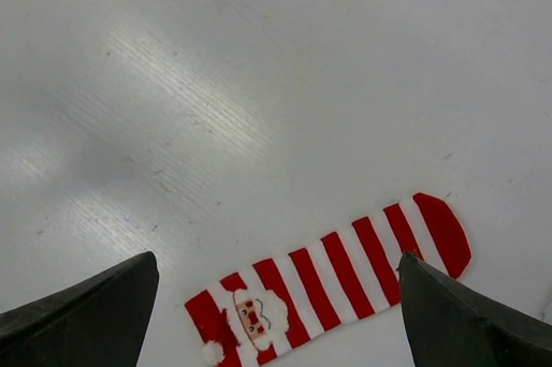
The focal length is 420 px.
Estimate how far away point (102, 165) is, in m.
0.40
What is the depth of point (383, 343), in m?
0.38
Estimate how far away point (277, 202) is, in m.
0.39
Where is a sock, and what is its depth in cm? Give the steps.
Position in the image: (272, 306)
Endpoints: (202, 339), (459, 223)
Size in the image = sqrt((459 - 202)^2 + (339 - 223)^2) = 282 px
True size ≈ 24.8 cm
Distance from the camera = focal length * true size / size in the image = 420 * 24.8 / 282 = 36.9 cm
